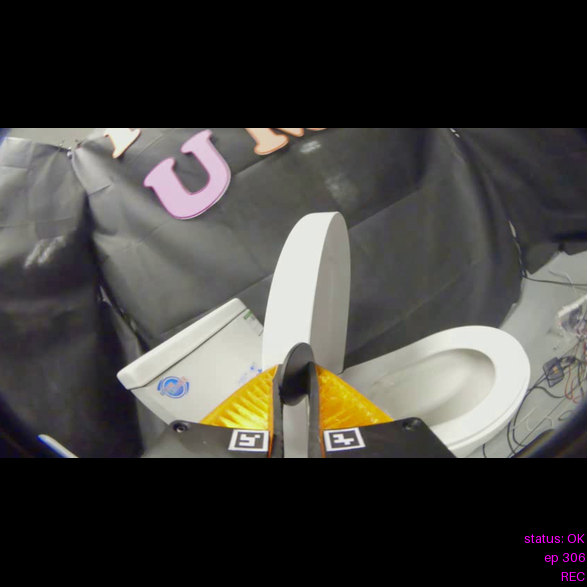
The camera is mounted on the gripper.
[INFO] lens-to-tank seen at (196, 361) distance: 0.302m
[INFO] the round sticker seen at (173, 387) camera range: 0.251m
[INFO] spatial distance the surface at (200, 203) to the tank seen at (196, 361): 0.560m
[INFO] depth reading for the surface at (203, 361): 0.312m
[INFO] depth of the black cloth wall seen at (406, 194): 0.586m
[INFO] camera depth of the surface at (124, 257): 0.649m
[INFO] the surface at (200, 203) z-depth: 0.621m
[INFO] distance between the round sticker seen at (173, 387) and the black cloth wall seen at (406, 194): 0.785m
